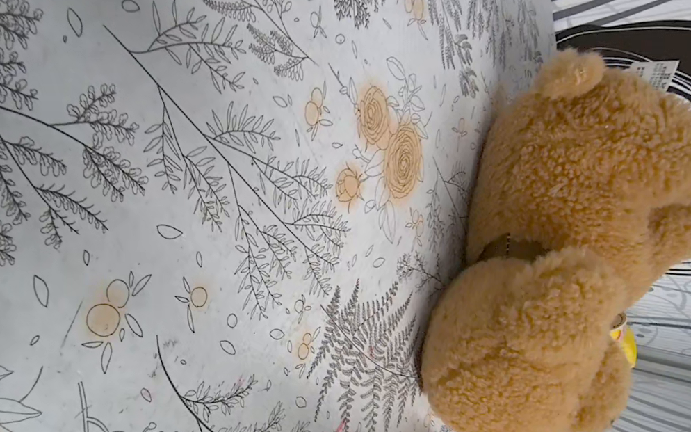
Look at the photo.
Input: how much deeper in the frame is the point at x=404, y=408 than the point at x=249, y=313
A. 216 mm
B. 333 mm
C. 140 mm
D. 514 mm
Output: C.
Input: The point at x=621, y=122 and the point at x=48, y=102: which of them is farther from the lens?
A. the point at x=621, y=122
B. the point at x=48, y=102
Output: A.
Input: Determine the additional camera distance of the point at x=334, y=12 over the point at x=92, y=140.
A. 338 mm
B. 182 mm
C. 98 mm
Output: C.
